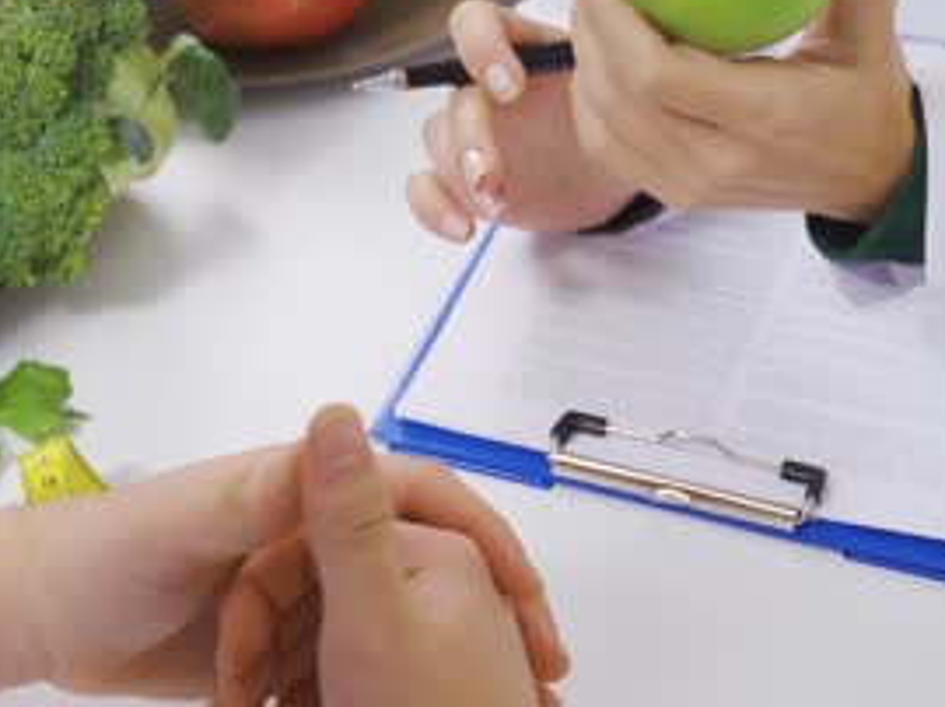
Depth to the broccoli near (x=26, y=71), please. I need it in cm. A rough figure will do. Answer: approx. 105 cm
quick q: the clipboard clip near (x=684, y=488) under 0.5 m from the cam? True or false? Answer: false
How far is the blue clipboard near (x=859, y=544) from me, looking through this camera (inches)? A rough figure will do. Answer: approx. 36 in
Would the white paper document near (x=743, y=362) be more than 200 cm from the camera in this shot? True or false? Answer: false
